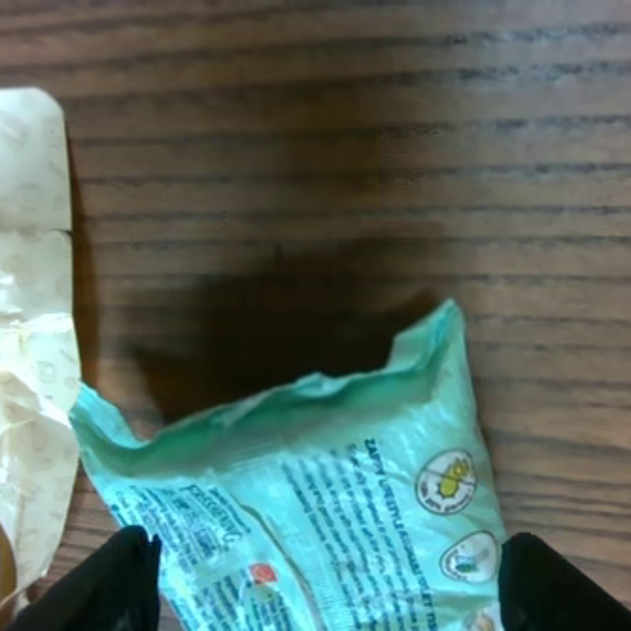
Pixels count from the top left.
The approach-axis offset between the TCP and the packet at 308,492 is 17 mm.
